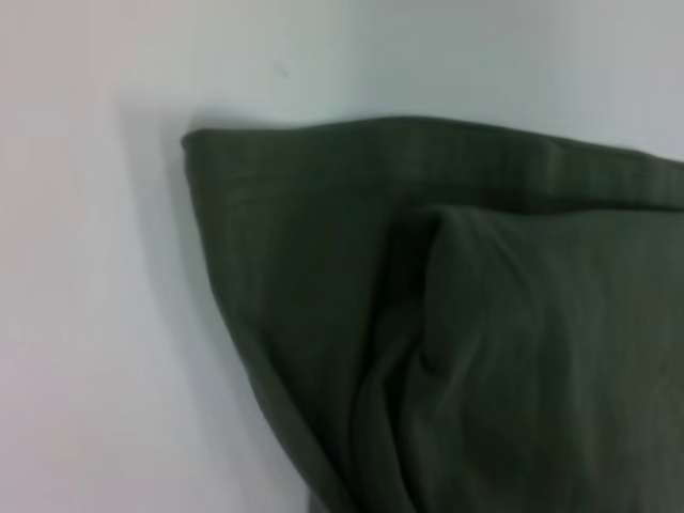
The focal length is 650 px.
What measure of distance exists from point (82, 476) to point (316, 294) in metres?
0.08

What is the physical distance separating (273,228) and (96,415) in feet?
0.22

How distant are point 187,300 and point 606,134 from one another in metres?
0.18

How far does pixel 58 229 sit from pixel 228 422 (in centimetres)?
6.7

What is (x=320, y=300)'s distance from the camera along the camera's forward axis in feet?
0.63

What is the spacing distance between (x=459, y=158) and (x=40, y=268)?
0.14 m

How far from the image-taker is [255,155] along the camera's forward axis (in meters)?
0.18

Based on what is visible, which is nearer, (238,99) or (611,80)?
(238,99)

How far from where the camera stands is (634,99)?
274mm

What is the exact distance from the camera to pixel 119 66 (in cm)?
16.5

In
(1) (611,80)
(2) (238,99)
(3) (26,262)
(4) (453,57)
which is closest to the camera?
(3) (26,262)

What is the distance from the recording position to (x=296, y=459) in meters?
0.18

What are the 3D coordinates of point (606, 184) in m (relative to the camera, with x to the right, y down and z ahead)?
(0.106, -0.030, 0.257)

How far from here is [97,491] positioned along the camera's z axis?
0.16m

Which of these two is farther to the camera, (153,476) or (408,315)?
(408,315)

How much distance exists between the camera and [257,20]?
0.609 ft

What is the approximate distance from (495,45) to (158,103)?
0.12 m

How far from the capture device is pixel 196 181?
17.1cm

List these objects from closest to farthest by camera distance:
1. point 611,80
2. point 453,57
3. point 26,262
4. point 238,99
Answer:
1. point 26,262
2. point 238,99
3. point 453,57
4. point 611,80

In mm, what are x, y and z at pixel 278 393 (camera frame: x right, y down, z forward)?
(-16, 37, 182)

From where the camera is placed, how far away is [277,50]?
0.19 m

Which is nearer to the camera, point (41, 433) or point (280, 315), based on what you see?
point (41, 433)

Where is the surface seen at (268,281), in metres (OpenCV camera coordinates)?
(-0.019, 0.006, 0.186)
